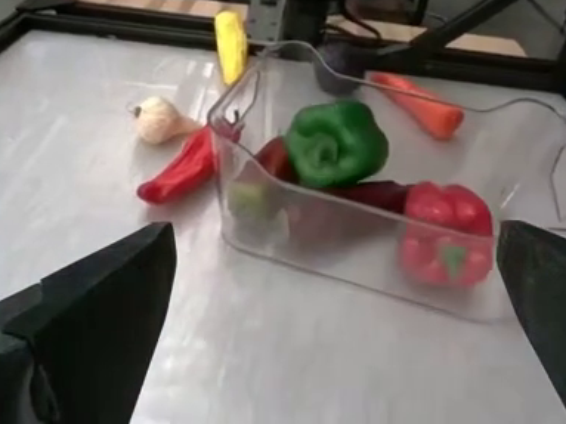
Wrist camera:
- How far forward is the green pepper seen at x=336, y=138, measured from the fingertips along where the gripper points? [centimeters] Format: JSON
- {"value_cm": 26.0}
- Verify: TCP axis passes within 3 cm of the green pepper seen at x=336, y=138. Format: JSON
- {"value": false}
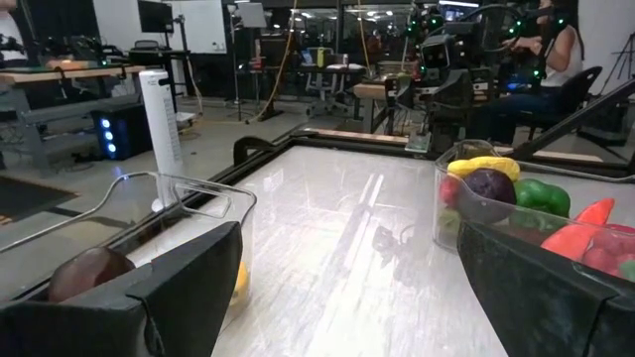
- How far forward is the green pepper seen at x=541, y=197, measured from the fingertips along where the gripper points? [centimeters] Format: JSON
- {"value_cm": 26.7}
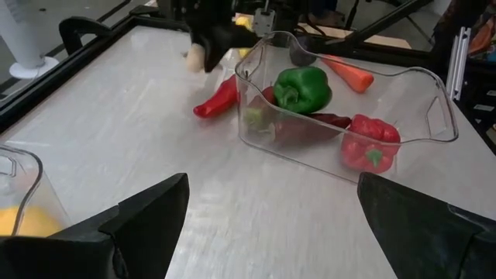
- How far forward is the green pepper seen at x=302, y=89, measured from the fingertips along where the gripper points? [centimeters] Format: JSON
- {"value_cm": 24.5}
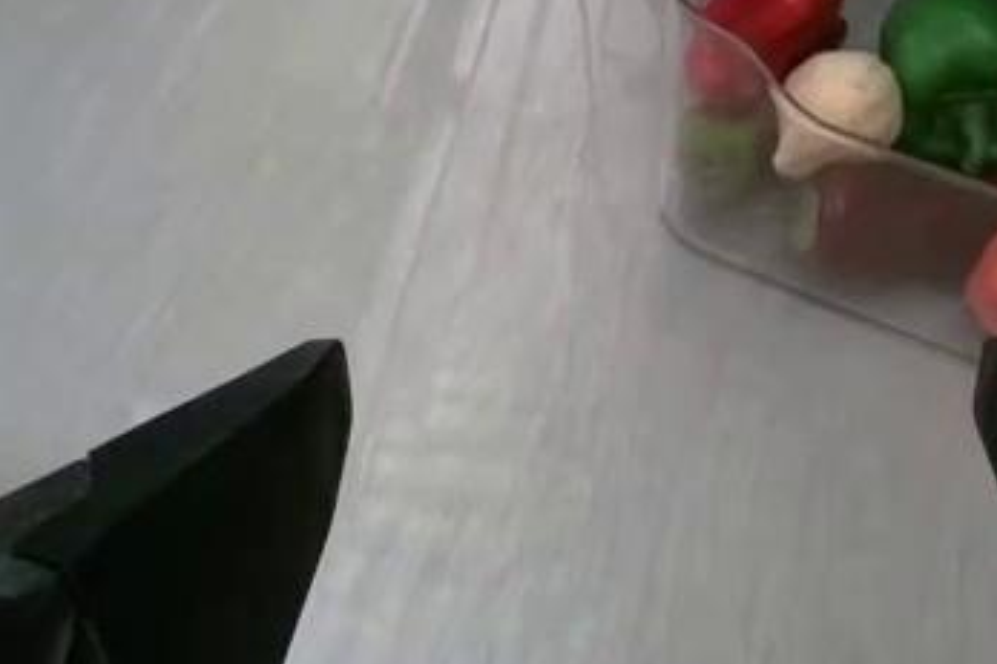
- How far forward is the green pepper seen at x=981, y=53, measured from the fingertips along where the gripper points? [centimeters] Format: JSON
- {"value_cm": 23.6}
